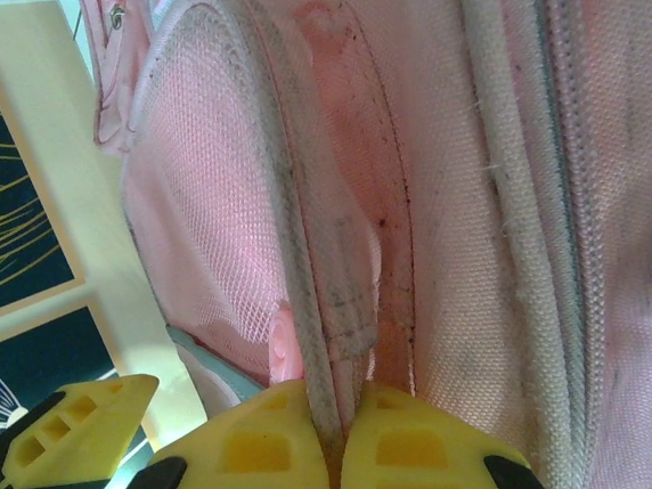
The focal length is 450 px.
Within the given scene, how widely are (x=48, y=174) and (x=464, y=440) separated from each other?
0.699 metres

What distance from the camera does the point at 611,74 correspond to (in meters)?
0.076

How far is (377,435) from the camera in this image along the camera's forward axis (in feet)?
0.230

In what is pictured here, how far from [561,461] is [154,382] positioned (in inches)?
7.10

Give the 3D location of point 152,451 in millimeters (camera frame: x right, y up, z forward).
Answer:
(-276, -329, 708)

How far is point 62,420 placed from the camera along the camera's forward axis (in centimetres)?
19.2

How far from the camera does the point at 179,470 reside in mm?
60

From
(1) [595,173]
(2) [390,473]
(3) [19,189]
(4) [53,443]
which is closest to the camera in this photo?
(2) [390,473]

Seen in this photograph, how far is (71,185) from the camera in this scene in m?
0.634

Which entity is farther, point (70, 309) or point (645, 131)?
point (70, 309)

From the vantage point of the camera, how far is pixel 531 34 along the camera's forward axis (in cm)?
7.4

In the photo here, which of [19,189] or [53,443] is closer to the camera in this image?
[53,443]

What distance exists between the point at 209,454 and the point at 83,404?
169mm

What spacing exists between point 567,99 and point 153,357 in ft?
2.402

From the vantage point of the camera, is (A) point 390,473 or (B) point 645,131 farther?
(B) point 645,131

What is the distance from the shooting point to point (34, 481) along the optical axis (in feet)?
0.585

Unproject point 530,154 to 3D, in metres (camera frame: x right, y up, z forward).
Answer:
(0.036, 0.016, 0.080)

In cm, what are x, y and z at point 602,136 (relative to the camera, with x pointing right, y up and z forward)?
(4.8, 1.9, 7.8)

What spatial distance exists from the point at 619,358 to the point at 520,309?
0.091 ft

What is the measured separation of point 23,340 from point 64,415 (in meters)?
0.518

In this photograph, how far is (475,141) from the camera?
0.267 ft

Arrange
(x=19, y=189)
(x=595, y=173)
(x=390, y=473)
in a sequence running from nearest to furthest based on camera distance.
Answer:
1. (x=390, y=473)
2. (x=595, y=173)
3. (x=19, y=189)

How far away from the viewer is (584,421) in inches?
3.56
